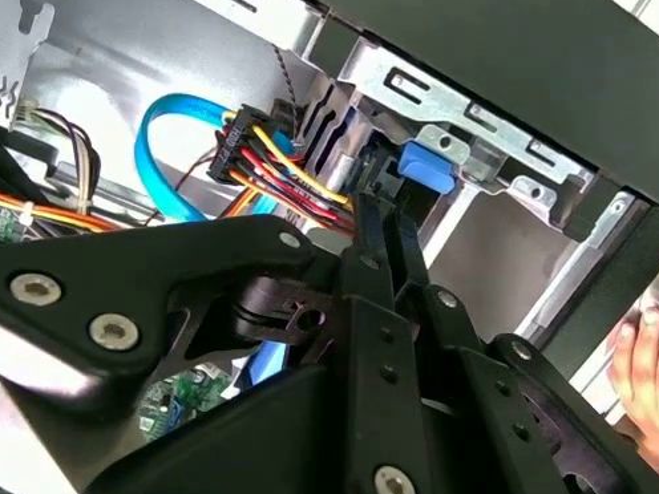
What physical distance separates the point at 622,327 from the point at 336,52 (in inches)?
14.63

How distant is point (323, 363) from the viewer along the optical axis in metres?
0.09

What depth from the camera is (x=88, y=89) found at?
0.935 feet

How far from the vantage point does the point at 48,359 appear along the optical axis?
2.54 inches

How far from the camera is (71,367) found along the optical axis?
0.06 metres

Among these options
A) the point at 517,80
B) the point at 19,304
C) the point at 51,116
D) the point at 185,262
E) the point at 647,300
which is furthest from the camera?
the point at 647,300

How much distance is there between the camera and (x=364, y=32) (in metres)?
0.13

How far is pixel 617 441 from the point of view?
0.10m

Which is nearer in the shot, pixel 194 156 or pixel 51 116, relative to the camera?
pixel 51 116

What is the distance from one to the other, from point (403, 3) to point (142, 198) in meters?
0.23

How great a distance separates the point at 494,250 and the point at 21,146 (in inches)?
10.03

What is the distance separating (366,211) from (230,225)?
0.185 feet

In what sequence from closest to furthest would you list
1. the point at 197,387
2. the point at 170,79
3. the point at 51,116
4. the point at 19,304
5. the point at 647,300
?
the point at 19,304
the point at 51,116
the point at 170,79
the point at 197,387
the point at 647,300

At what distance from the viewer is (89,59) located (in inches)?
10.98

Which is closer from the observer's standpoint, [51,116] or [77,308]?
[77,308]

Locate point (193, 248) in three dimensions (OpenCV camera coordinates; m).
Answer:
(-0.024, 0.000, 0.093)

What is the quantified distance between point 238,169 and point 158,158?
0.514 feet

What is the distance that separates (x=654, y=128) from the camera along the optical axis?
14.6 centimetres

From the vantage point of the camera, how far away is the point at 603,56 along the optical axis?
0.447 feet

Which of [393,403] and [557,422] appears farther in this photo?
[557,422]

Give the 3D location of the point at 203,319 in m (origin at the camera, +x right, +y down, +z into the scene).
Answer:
(-0.025, 0.014, 0.105)

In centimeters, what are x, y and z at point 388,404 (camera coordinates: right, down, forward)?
(0.9, 2.3, 7.6)
